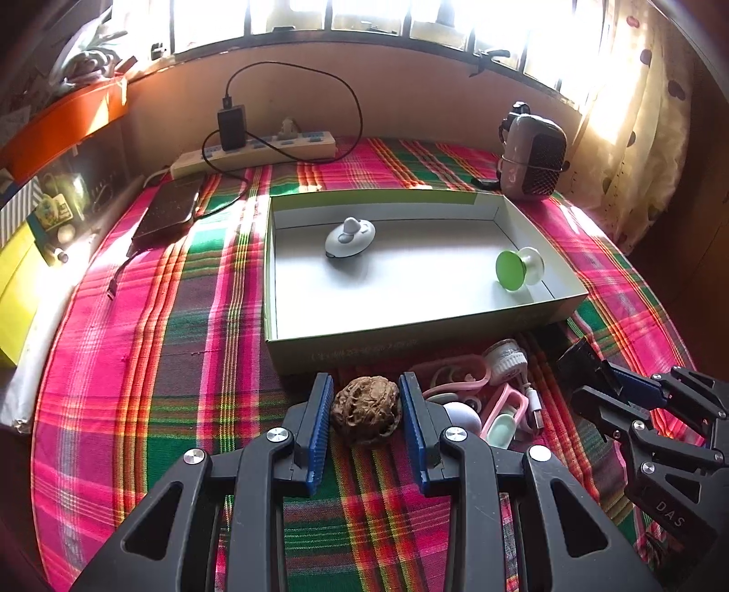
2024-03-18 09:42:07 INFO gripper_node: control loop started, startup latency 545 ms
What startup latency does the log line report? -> 545 ms
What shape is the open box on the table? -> Rectangular, with low sides
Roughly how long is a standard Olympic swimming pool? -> 50 metres
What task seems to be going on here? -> The gripper seems to be picking up a walnut from the table.
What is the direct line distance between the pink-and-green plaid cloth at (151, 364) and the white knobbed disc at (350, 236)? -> 7 inches or so.
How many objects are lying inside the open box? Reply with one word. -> Two
